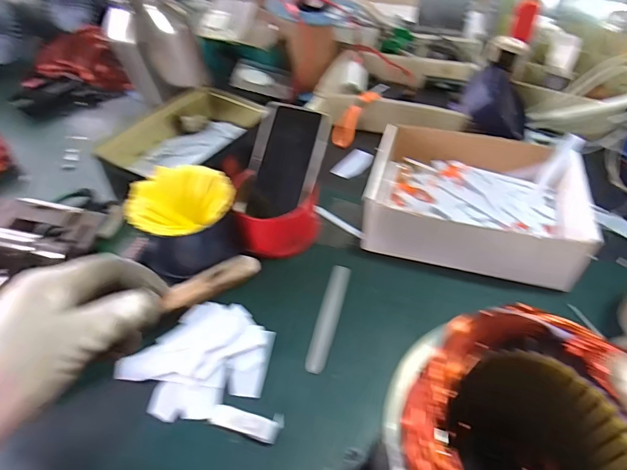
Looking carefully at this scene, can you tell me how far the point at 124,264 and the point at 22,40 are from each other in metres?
0.89

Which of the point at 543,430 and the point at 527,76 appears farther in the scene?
the point at 527,76

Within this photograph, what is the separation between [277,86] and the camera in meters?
0.76

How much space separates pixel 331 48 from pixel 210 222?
18.85 inches

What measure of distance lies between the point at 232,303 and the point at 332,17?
0.53 meters

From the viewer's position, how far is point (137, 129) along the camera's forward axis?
0.61 metres

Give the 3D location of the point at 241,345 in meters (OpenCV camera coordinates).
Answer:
(-0.073, 0.112, 0.420)

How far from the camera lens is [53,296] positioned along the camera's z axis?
263mm

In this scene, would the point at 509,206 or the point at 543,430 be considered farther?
the point at 509,206

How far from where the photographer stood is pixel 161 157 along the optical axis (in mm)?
624

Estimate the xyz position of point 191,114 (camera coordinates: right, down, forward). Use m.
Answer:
(-0.195, -0.193, 0.672)

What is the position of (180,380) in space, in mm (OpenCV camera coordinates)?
(-126, 139, 398)

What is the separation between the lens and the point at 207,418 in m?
0.38

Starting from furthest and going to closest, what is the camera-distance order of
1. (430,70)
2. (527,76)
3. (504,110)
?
(430,70), (527,76), (504,110)

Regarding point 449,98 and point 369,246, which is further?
point 449,98

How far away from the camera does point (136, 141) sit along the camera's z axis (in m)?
0.62

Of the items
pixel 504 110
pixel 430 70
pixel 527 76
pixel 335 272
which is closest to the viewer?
pixel 335 272

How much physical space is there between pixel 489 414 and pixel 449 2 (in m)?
0.78

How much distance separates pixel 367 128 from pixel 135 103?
46.4cm

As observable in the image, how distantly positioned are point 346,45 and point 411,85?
143 mm

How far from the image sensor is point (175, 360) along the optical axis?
41.4cm

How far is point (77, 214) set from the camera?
495 millimetres

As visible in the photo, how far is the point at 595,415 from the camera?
226mm
